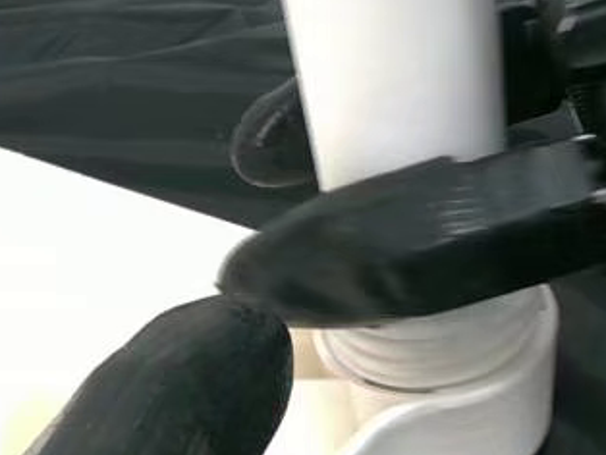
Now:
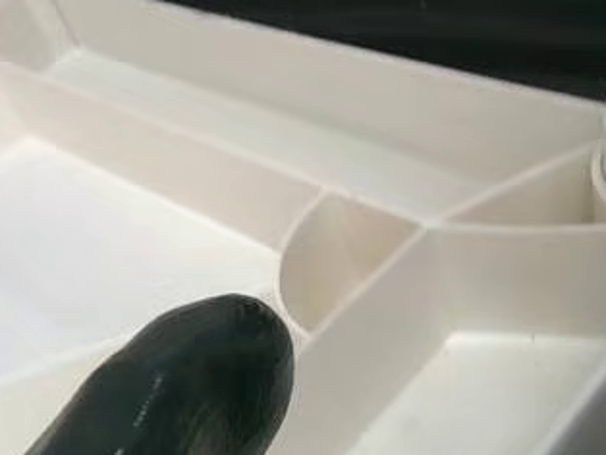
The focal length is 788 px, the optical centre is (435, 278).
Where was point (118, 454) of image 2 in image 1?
on the gripper
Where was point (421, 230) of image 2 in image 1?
hidden
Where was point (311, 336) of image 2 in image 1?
out of view
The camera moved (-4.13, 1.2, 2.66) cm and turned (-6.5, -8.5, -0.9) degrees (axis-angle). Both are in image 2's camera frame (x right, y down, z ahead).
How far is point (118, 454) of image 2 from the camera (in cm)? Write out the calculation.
Same point in image 1: it moves with the camera, so can't triangulate
Estimated depth ≈ 6.2 cm
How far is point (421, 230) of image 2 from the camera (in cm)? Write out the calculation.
Same point in image 1: hidden, so can't triangulate
Estimated depth ≈ 17.7 cm
